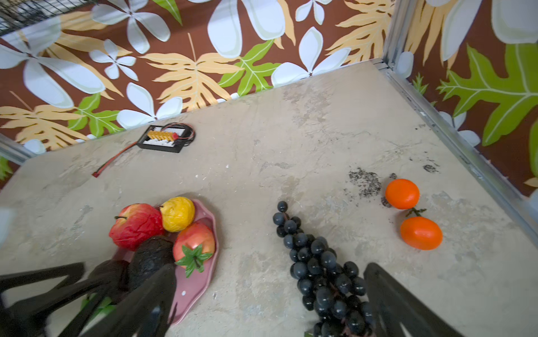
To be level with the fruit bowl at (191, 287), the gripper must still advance 11.7 cm.
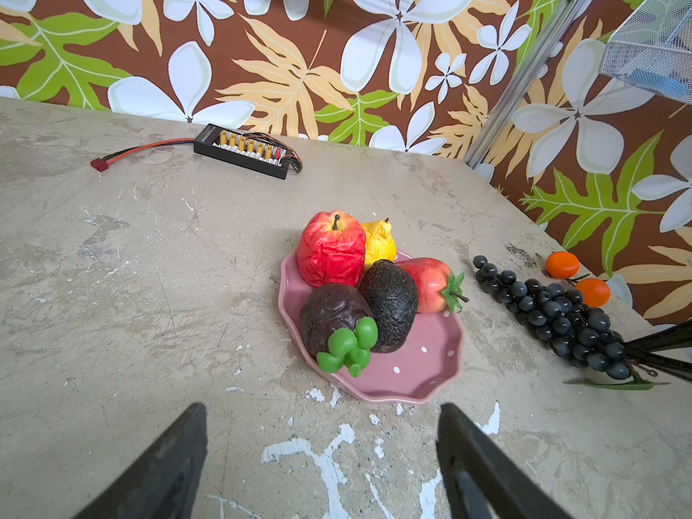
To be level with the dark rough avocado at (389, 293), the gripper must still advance 15.0 cm.
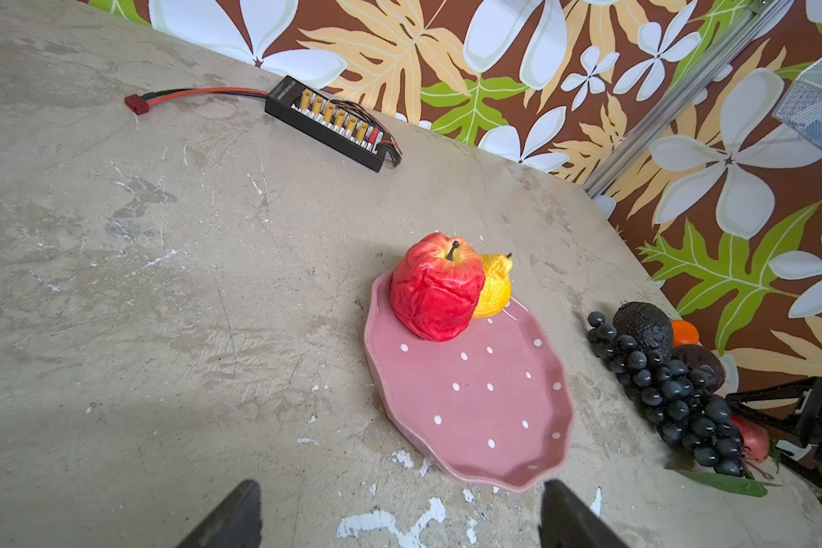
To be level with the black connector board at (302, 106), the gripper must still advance 38.6 cm.
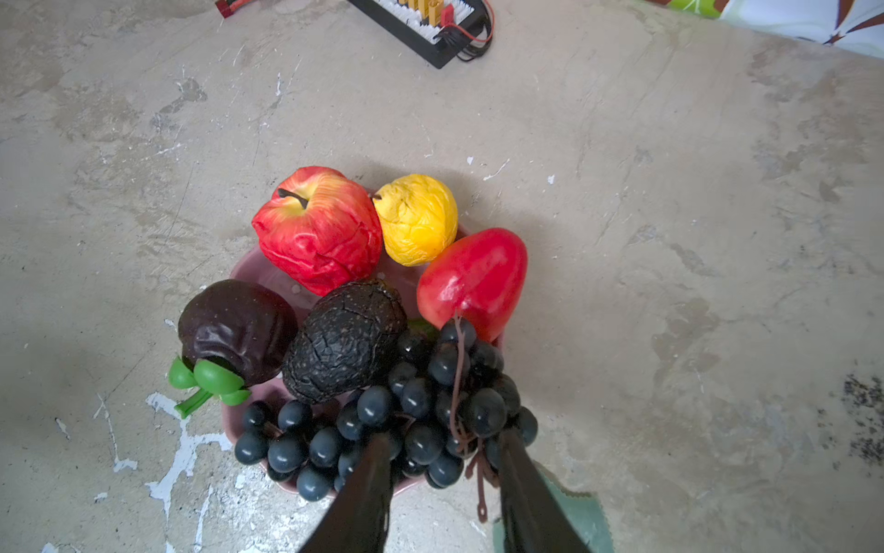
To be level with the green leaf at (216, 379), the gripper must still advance 5.7 cm.
